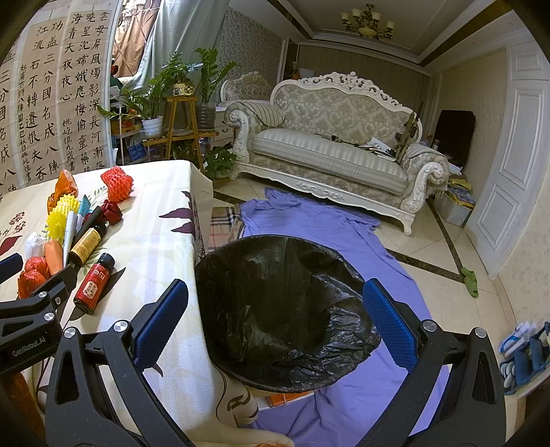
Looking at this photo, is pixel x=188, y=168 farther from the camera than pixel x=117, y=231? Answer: yes
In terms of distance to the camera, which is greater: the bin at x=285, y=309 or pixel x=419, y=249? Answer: pixel x=419, y=249
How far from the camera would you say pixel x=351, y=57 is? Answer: 3.754 m
